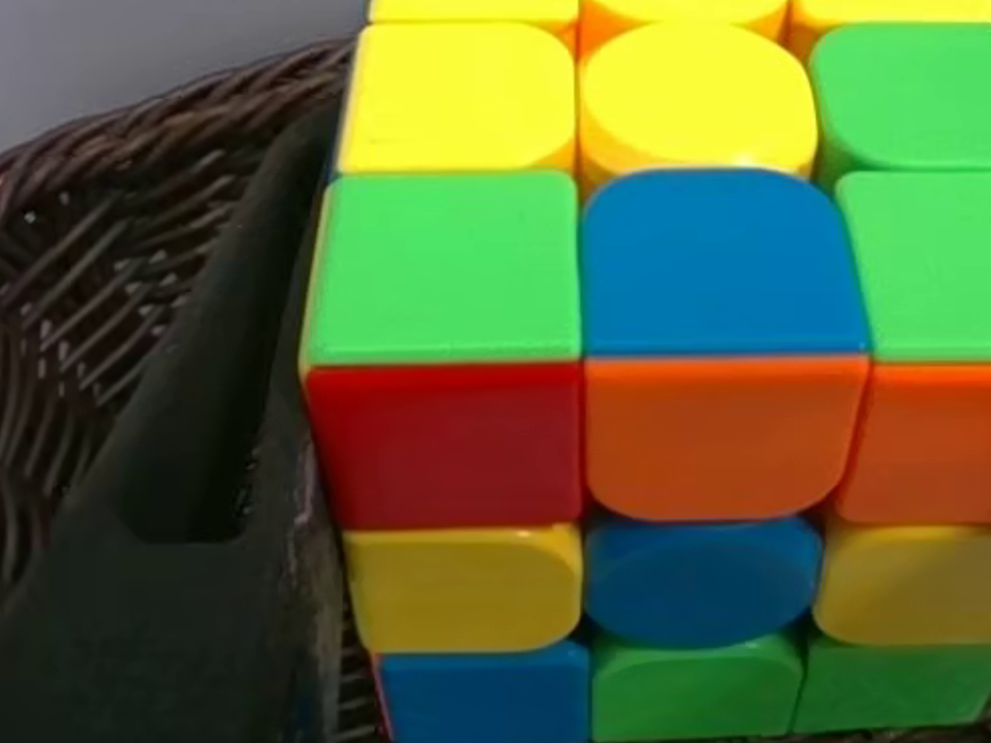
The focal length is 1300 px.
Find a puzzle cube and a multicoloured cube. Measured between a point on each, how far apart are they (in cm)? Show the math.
Puzzle cube: pixel (716, 262), depth ≈ 9.4 cm
Multicoloured cube: pixel (724, 347), depth ≈ 8.9 cm
Difference in the image plane ≈ 0.6 cm
Depth difference = 9.4 - 8.9 = 0.5 cm
Straight-line distance = √(difference in the image plane² + depth difference²) = √(0.6² + 0.5²) = 0.8 cm
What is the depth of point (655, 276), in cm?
9.3
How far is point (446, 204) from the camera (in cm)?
9.8
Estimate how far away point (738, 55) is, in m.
0.111
